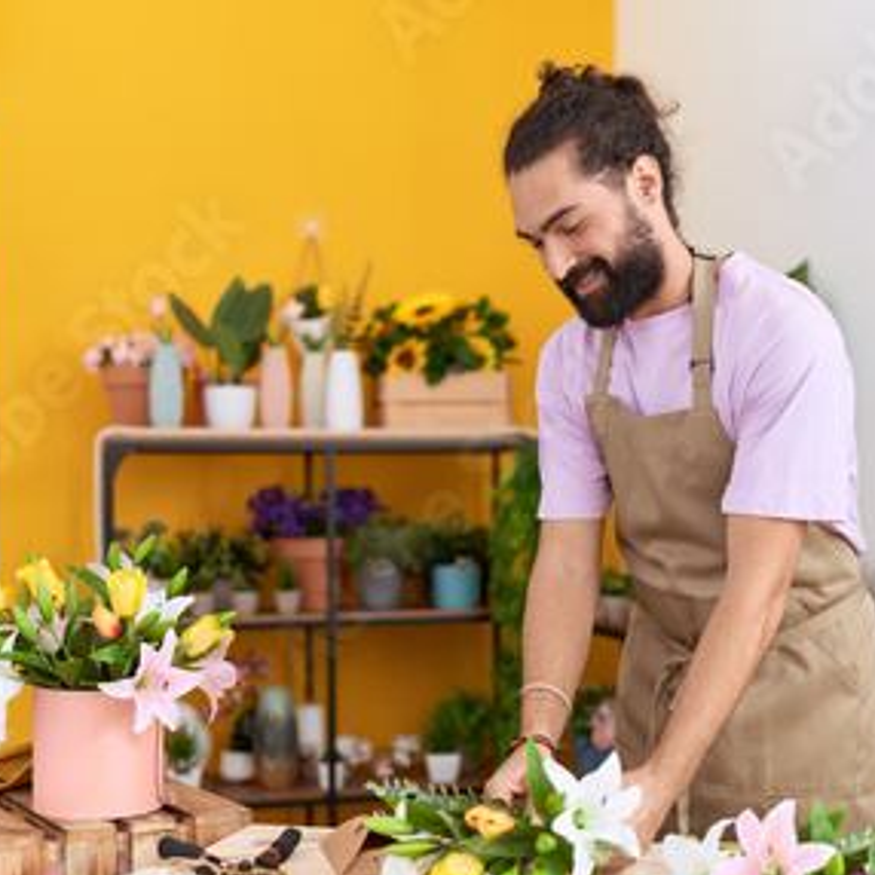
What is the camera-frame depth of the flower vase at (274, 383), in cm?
377.3
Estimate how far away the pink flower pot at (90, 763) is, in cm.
180.5
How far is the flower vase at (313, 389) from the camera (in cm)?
382.8
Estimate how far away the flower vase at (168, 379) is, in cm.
365.8
